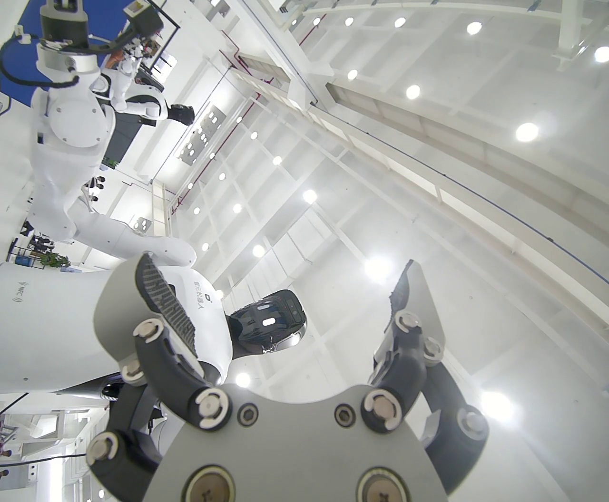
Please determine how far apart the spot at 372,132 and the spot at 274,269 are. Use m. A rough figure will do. I'd say 3.7 meters.
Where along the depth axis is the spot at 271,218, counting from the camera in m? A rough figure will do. It's about 5.7 meters away.
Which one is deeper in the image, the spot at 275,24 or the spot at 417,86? The spot at 275,24 is further.
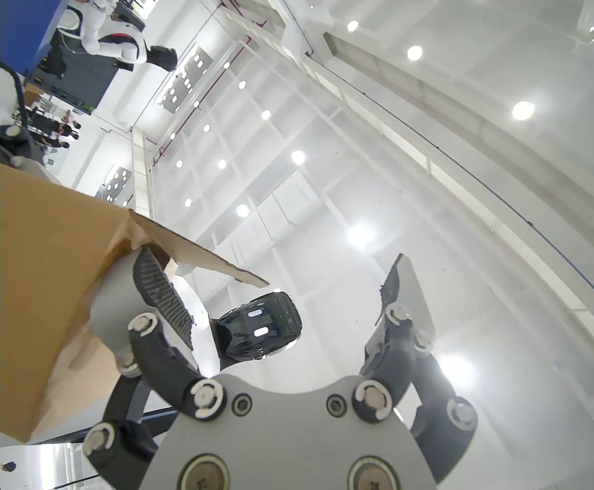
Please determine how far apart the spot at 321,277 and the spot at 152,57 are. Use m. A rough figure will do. I'd say 3.7 meters.
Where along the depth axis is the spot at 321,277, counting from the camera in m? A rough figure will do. It's about 4.2 meters away.
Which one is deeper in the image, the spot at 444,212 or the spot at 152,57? The spot at 444,212 is further.
